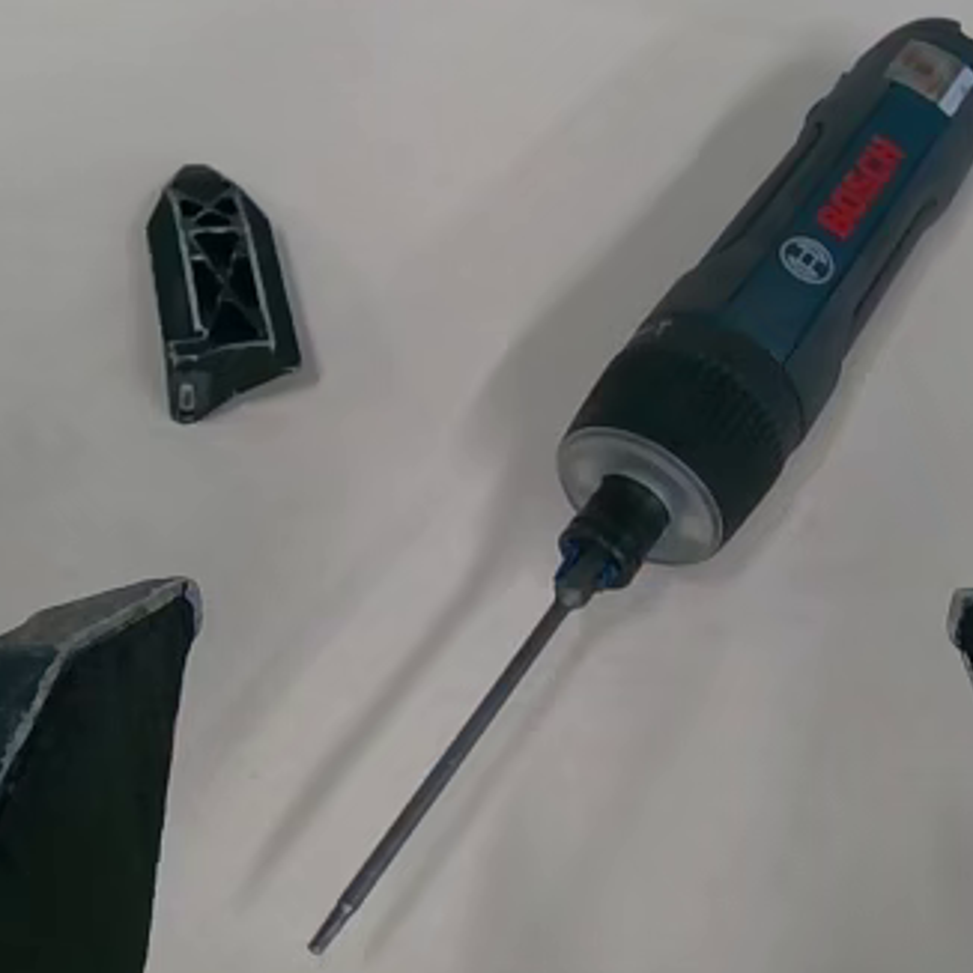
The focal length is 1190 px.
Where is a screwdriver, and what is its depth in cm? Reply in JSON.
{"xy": [696, 416], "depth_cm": 19.5}
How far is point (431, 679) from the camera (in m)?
0.199
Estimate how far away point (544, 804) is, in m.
0.188
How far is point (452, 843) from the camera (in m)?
0.184
